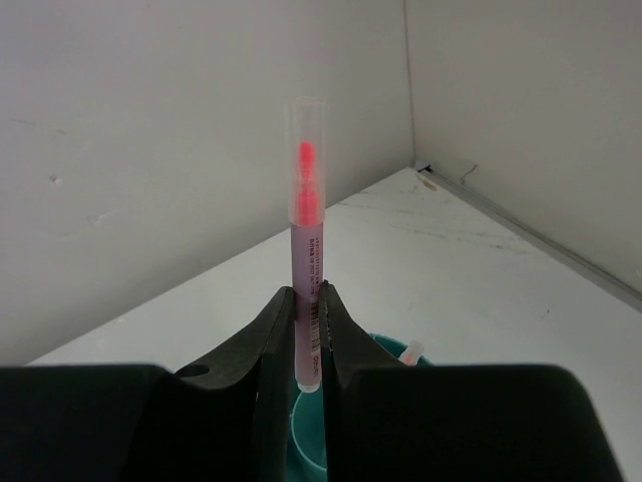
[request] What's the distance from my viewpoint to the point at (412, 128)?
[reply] 0.613 meters
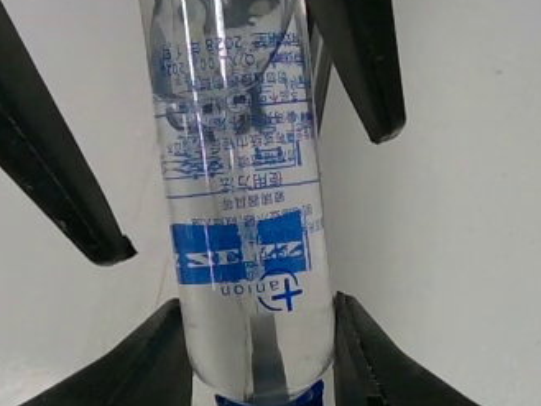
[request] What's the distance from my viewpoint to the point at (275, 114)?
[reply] 0.120 meters
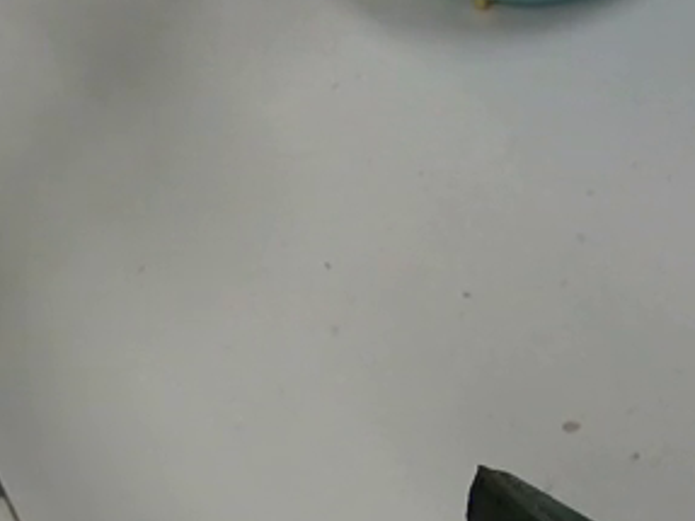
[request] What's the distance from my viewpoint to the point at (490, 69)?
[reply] 0.448 meters
